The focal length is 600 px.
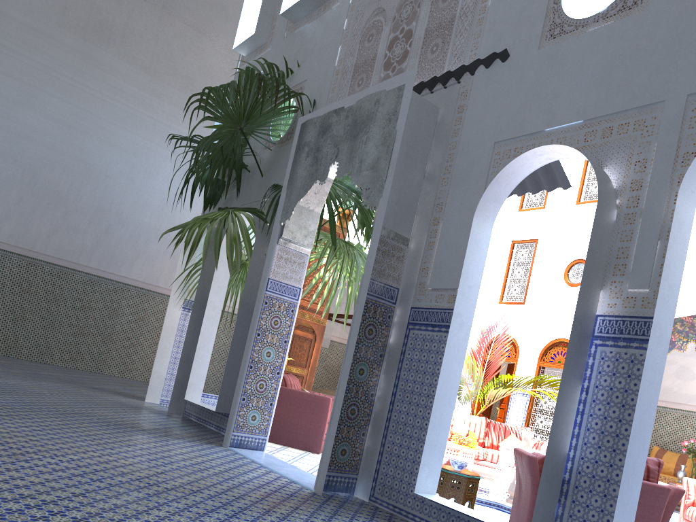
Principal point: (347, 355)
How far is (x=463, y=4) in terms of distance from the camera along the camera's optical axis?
11.6 ft

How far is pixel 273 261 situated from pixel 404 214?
1.14m

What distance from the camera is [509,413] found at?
827 cm

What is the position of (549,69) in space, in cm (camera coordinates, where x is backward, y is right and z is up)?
(-289, 98, 139)

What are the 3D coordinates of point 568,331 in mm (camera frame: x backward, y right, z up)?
(-7796, 2888, 311)

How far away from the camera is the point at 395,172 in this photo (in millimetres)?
3348

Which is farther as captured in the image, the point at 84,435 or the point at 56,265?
the point at 56,265

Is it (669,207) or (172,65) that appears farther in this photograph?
(172,65)

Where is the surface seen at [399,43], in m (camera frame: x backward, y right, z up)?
(-3.96, 0.35, 2.07)

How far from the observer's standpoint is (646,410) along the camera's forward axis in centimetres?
212

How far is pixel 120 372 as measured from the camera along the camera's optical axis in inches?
337

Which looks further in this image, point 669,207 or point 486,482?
point 486,482

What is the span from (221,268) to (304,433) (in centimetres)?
167

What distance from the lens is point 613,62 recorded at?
2.61 metres

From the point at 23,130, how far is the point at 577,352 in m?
7.77

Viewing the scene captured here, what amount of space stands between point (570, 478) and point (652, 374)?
20.9 inches

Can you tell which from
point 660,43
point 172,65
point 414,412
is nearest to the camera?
point 660,43

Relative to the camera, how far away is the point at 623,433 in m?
2.24

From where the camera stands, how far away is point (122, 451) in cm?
315

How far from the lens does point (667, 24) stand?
2.44 metres

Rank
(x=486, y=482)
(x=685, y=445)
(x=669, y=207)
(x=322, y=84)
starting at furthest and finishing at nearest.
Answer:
(x=685, y=445), (x=486, y=482), (x=322, y=84), (x=669, y=207)

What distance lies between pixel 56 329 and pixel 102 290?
81cm

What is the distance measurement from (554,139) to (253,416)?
8.47 feet
